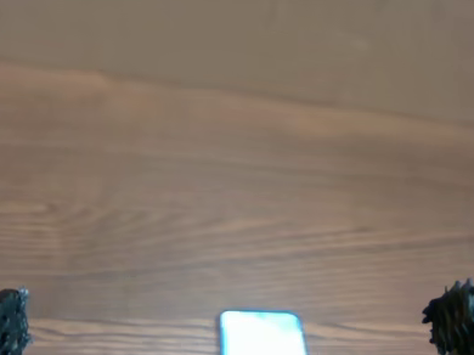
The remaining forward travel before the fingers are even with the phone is 18.7 cm.
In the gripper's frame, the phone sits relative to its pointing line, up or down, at 21.9 cm down.
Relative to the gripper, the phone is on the right.
